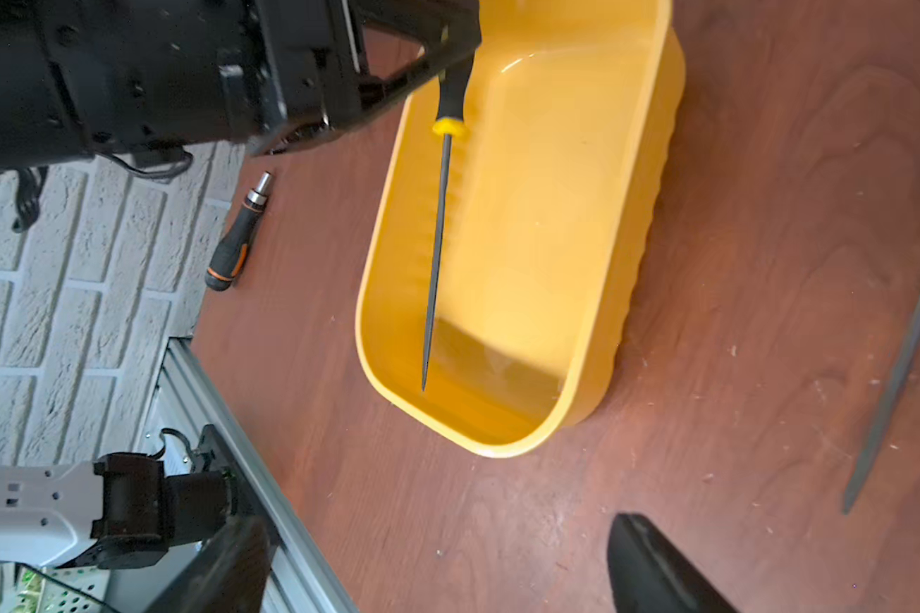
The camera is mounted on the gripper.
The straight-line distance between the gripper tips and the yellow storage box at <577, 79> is 10.8 inches.
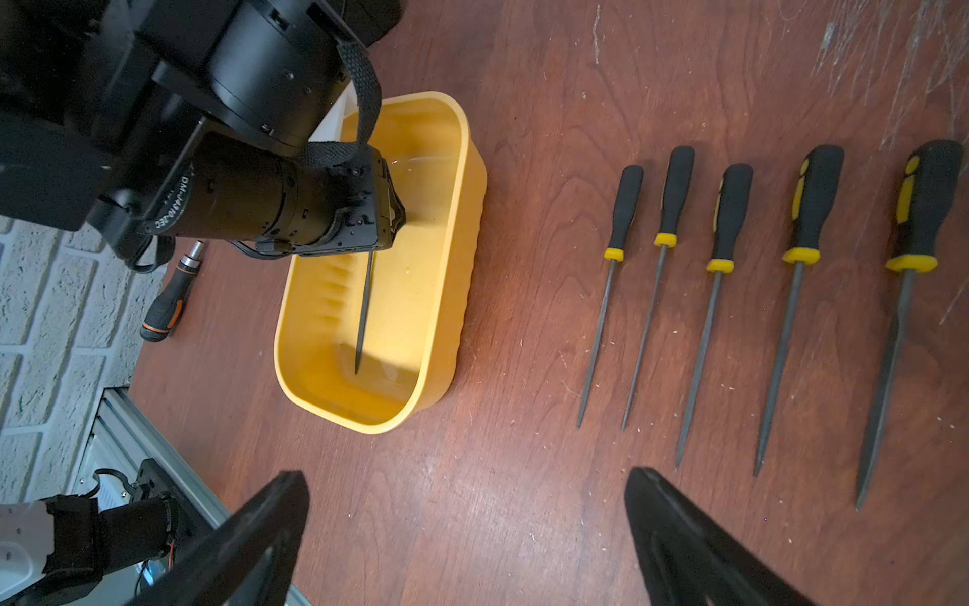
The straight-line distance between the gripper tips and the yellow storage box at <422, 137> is 11.3 inches.
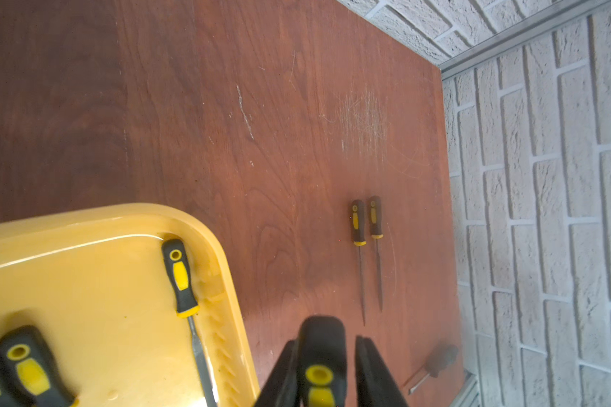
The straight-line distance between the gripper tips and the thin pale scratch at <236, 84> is 10.1 inches.
